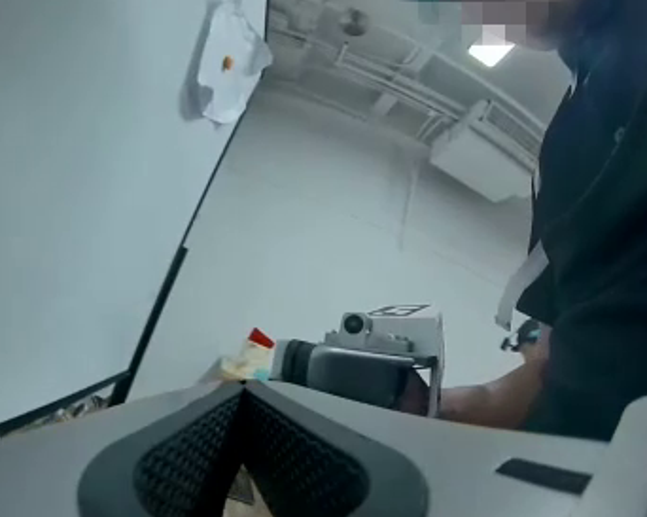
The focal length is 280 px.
> For this image, is point (415, 122) less than 4 m away from the camera? Return JSON.
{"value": true}
> Camera-to-crumpled paper located at (224, 61) range? [metres] Return JSON.
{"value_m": 0.43}
> From the camera's point of view, which is nearer: point (439, 57) or point (25, 71)? Return JSON.
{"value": "point (25, 71)"}
> Range to point (490, 360)? [metres] Return JSON.
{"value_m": 2.60}
